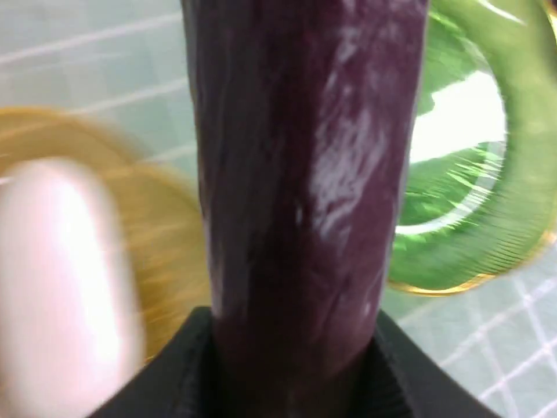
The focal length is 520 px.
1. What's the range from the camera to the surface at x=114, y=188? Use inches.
10.3 in
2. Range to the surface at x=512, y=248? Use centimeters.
35.5 cm
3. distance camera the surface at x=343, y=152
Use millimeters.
72 mm
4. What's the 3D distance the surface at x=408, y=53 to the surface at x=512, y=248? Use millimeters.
316 mm
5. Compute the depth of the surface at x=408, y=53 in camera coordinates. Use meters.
0.075 m
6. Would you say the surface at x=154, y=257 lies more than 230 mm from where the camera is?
Yes
